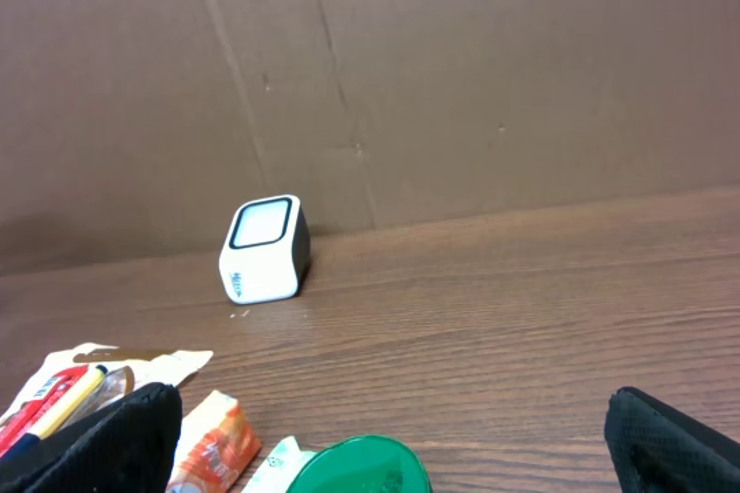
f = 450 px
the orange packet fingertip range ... 243 mm.
